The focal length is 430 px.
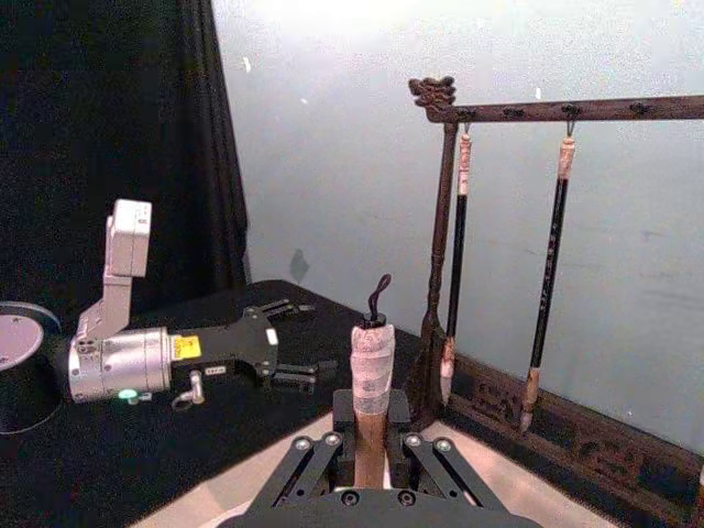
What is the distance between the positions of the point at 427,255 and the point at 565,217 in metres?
0.212

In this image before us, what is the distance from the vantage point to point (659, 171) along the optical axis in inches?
16.38

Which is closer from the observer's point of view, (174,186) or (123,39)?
(123,39)

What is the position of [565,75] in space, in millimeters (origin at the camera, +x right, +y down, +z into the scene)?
(230, -201, 456)

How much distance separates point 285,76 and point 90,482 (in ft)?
2.266

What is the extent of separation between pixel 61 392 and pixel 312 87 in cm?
59.7

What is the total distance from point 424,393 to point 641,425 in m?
0.253

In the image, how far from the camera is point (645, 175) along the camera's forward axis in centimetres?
42.6

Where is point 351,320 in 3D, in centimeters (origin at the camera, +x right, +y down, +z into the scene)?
(0.3, 9.8, 75.9)

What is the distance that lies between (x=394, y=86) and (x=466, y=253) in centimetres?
26.2

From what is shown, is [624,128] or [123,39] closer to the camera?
[624,128]

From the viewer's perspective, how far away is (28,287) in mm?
812

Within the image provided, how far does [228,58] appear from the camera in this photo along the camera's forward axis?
925 millimetres

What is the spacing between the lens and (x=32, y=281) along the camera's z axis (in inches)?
32.06

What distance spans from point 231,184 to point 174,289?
276 millimetres

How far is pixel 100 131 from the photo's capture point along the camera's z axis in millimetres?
836

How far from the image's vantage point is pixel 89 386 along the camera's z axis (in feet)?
1.151

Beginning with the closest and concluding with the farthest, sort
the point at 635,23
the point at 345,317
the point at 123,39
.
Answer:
the point at 635,23
the point at 345,317
the point at 123,39

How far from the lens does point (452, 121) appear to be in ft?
1.229

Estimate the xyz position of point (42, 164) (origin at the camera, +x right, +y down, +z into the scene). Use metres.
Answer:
(-0.563, -0.183, 0.786)

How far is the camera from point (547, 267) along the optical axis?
33.0cm

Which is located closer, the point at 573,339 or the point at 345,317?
the point at 573,339

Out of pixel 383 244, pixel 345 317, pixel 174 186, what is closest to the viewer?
pixel 383 244
